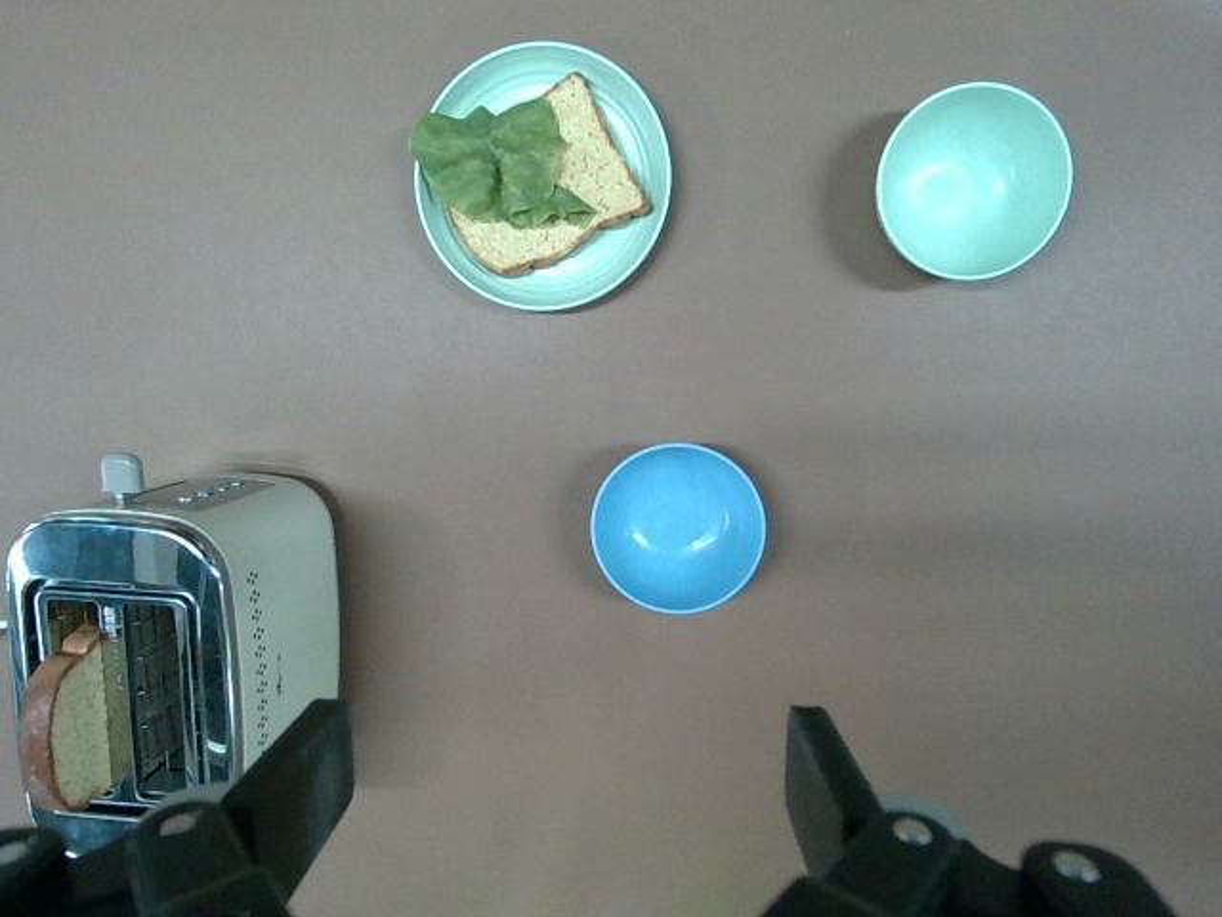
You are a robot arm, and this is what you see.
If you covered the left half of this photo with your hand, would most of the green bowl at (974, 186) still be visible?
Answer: yes
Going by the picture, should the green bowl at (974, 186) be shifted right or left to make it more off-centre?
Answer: right
